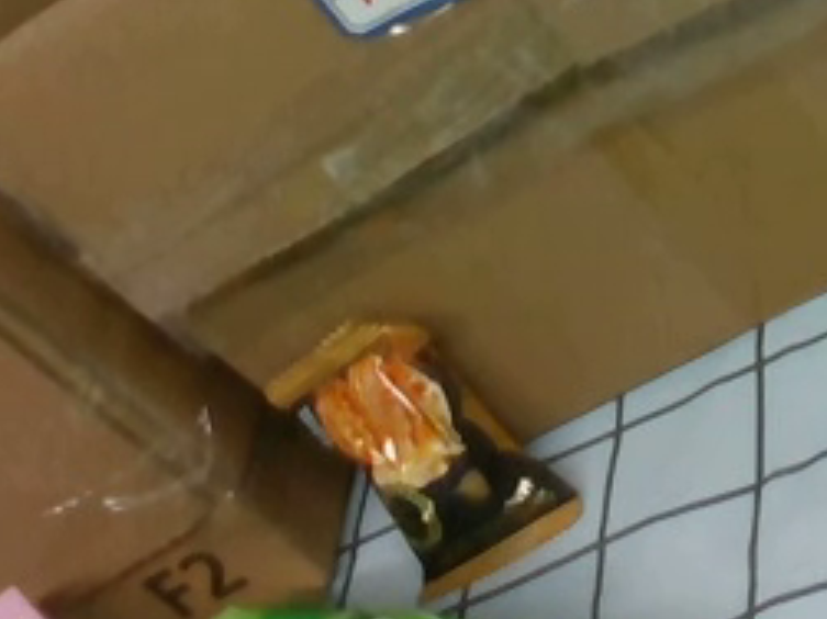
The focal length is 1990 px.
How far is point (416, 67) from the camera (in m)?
0.47
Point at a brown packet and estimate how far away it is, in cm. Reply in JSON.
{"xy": [472, 498], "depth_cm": 53.5}
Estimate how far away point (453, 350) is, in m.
0.54
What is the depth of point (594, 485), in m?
0.54
